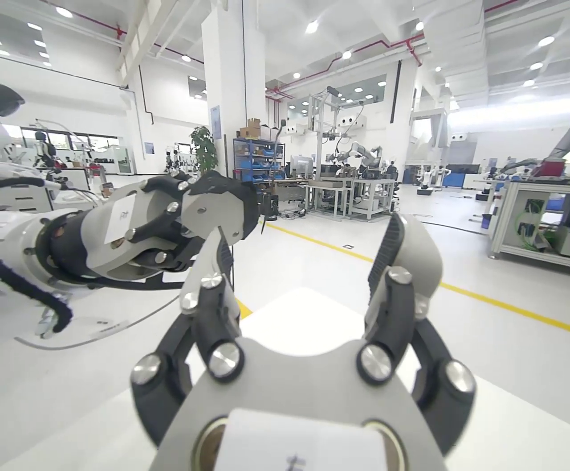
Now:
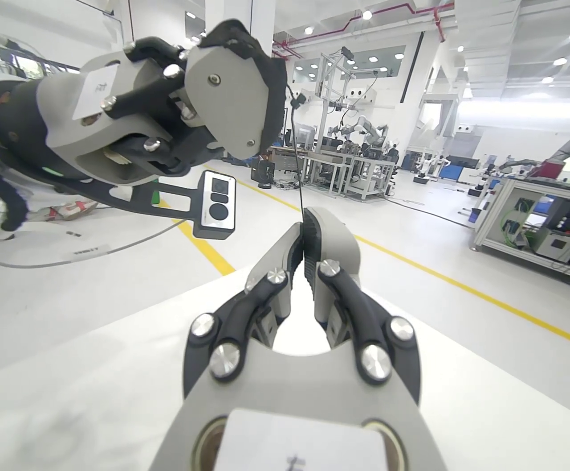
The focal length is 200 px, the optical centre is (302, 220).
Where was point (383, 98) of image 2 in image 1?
[373, 121]
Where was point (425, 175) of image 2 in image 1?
[427, 186]
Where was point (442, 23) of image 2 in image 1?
[417, 51]
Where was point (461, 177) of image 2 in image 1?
[465, 183]
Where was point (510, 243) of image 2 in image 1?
[530, 247]
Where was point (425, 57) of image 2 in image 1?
[407, 81]
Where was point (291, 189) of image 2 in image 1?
[296, 218]
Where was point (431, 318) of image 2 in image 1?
[459, 340]
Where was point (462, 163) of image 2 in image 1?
[463, 169]
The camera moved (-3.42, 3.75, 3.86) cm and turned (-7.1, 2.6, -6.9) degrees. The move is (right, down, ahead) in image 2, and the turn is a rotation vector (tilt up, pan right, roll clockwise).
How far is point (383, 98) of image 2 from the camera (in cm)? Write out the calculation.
Same point in image 1: (373, 121)
Lens distortion: small
Corrected for the turn = (373, 121) rotated by (7.1, -2.6, 6.9) degrees = (381, 100)
Shift in x = 381 - 383 = -2 px, too small to triangulate
Estimated depth ≈ 588.6 cm
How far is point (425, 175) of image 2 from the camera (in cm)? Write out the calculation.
Same point in image 1: (427, 186)
Lens distortion: small
Corrected for the turn = (427, 186) rotated by (7.1, -2.6, 6.9) degrees = (422, 176)
Shift in x = 422 - 425 = -3 px, too small to triangulate
Estimated depth ≈ 631.2 cm
